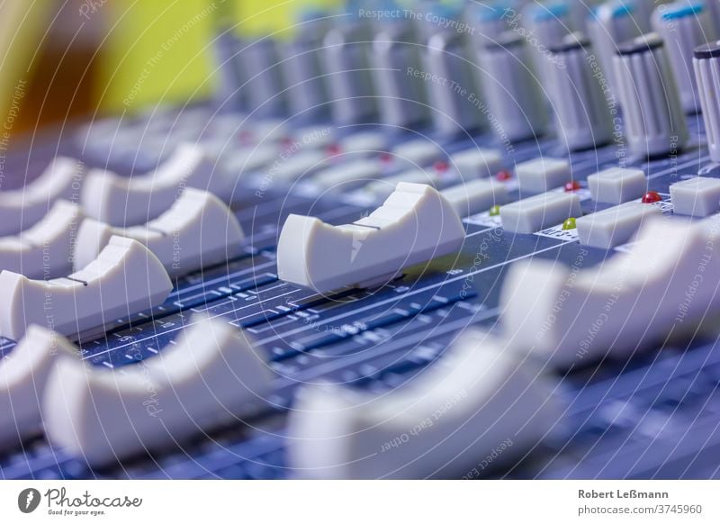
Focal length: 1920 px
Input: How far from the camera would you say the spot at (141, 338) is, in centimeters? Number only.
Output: 21.6
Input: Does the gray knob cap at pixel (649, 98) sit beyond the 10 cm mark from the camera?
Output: yes
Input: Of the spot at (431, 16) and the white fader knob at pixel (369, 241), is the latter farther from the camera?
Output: no
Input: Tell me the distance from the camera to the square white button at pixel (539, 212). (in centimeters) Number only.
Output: 22.2
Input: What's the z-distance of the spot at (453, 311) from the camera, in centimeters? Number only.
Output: 20.2
